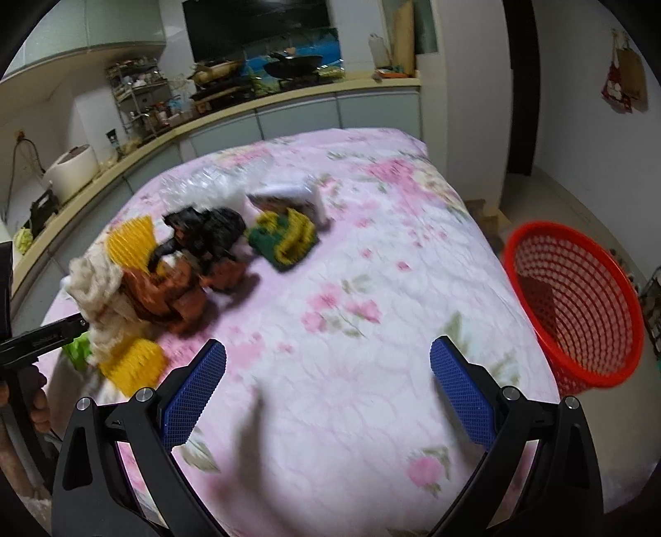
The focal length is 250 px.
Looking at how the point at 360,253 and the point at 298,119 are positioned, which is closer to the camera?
the point at 360,253

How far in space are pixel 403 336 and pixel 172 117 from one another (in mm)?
1655

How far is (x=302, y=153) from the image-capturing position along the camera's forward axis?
0.410 m

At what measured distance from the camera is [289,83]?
1.080m

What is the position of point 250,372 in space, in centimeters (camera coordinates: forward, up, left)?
(14.2, -6.2, 4.7)

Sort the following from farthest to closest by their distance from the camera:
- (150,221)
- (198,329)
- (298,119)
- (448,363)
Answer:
(298,119), (150,221), (198,329), (448,363)

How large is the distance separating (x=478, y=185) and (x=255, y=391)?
3.785 feet

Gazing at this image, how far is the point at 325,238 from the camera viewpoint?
22.9 centimetres

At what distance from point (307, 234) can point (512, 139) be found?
2.272 m

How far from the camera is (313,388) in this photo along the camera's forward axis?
0.130 m

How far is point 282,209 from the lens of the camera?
22.5 centimetres

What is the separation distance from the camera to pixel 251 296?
194 mm

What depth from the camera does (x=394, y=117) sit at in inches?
38.66

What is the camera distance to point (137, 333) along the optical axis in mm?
158

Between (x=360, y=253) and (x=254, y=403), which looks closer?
(x=254, y=403)

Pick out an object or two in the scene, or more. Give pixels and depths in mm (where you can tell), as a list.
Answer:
- green-yellow sponge [285,240]: 198 mm
- red basket [574,306]

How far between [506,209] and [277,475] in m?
1.774

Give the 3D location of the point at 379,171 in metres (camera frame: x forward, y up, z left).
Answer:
(0.305, 0.129, -0.065)
